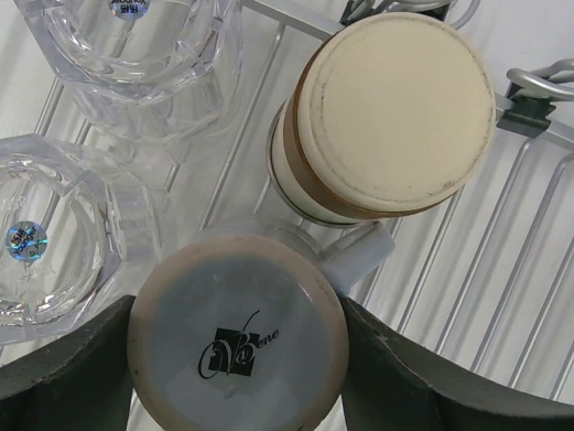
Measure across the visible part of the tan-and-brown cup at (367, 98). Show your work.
Real size ≈ 6.4 cm
Opposite edges: (318, 49), (457, 189)
Size in pixels = √((457 − 318)² + (189 − 49)²) = 197 px
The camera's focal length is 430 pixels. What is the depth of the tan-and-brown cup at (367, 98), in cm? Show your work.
Distance = focal length × real size ÷ size in pixels = 430 × 6.4 ÷ 197 = 14.0 cm
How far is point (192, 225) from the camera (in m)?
0.263
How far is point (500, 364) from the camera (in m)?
0.272
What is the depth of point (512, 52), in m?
0.267
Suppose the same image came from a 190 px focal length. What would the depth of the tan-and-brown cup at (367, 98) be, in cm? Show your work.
Distance = focal length × real size ÷ size in pixels = 190 × 6.4 ÷ 197 = 6.2 cm
